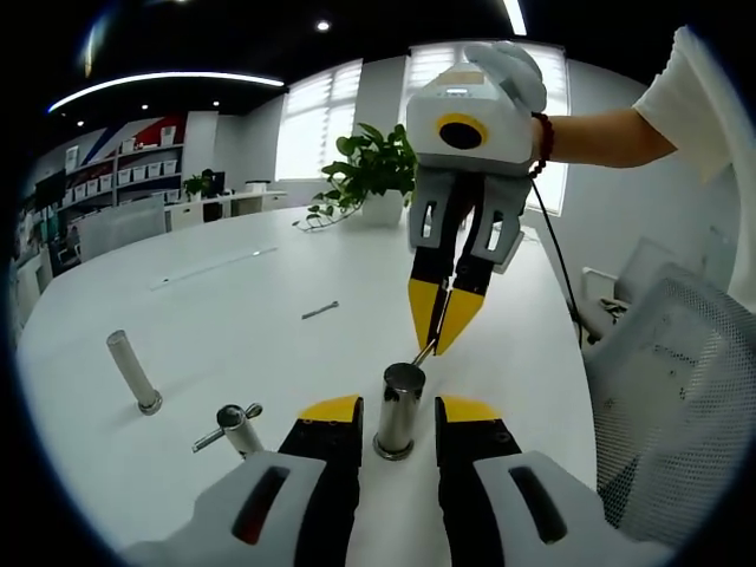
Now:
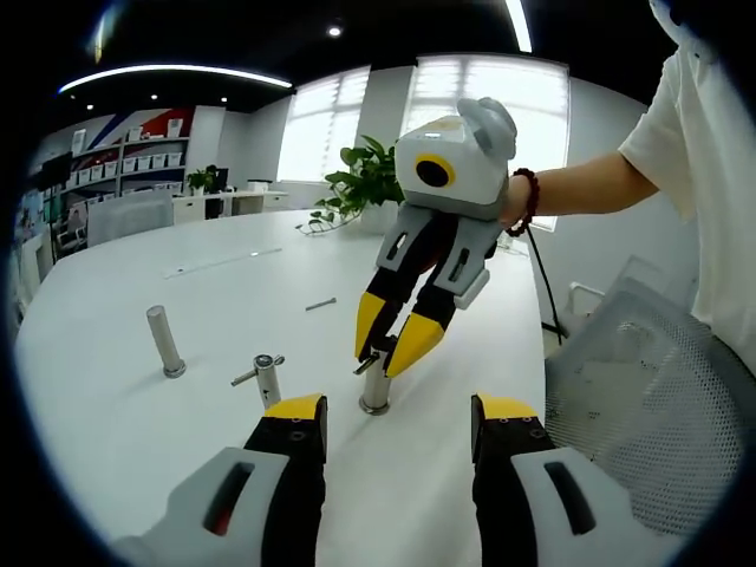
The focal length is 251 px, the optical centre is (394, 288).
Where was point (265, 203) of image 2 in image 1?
[264, 203]
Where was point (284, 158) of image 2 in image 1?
[280, 158]
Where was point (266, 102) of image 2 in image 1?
[259, 102]
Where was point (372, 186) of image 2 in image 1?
[372, 175]
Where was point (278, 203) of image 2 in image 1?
[277, 203]
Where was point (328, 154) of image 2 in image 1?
[325, 149]
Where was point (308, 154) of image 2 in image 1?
[305, 151]
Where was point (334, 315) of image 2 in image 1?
[339, 320]
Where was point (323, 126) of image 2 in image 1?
[318, 123]
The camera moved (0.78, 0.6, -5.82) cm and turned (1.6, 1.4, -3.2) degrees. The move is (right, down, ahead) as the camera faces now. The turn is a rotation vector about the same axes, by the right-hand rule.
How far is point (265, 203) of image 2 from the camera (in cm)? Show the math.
Same point in image 1: (264, 203)
Lens distortion: too large to triangulate
Depth by eye ≈ 282.7 cm
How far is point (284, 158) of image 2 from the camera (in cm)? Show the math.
Same point in image 1: (280, 158)
Lens distortion: too large to triangulate
Depth by eye ≈ 352.8 cm
